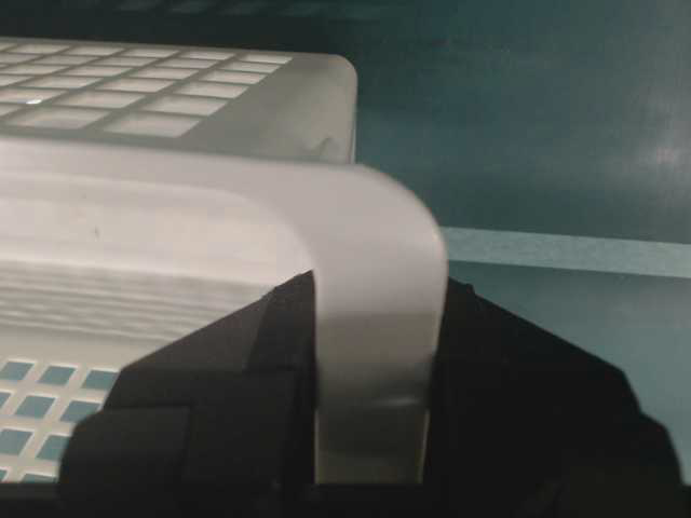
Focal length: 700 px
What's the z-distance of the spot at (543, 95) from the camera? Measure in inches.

about 7.8 inches

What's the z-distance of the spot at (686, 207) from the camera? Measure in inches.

about 8.3 inches

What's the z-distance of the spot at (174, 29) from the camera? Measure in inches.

about 7.9 inches

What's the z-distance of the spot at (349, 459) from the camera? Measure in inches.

about 4.6 inches

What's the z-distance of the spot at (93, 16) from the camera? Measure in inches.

about 7.9 inches

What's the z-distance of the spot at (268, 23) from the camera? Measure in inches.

about 7.8 inches

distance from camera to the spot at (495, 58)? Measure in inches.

about 7.7 inches

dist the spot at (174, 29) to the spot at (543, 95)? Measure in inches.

about 4.2 inches

